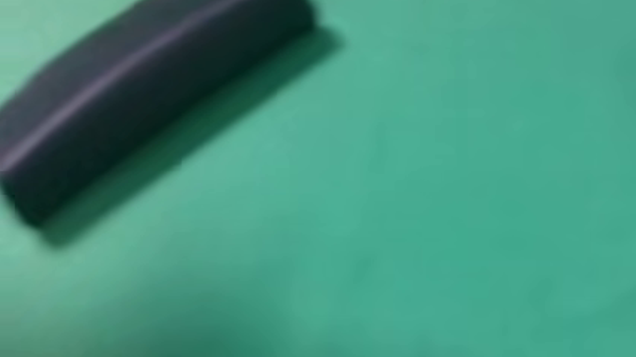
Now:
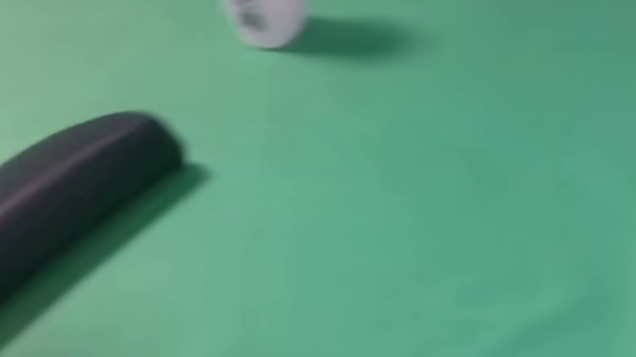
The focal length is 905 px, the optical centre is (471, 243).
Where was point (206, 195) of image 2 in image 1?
[335, 69]
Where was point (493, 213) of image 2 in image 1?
[634, 134]
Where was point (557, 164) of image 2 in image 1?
out of view
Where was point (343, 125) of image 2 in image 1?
[484, 5]
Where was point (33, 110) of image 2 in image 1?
out of view
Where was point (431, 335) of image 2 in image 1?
[549, 263]
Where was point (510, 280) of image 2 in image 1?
out of view
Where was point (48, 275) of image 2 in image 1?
[171, 133]
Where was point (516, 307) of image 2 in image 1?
out of view
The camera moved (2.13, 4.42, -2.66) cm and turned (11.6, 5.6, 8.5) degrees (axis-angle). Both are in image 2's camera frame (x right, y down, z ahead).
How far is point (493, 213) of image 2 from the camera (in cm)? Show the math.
In image 1: (634, 134)
Lens distortion: small
With the camera's turn undone = (634, 134) rotated by (-11.6, -5.6, -8.5) degrees = (539, 302)
Parallax in y = 302 − 213 = 89 px
Pixels from centre = 302 − 243 = 59 px
Depth = (focal length × move down − pixels from centre × move ahead) ÷ parallax = (905 × 4.42 − 59 × (-2.66)) ÷ 89 = (4000.1 − (-156.94)) ÷ 89 = 4157.04 ÷ 89 = 46.7 cm
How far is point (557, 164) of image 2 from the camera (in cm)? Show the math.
In image 1: out of view, so can't triangulate
Estimated depth ≈ 49.0 cm
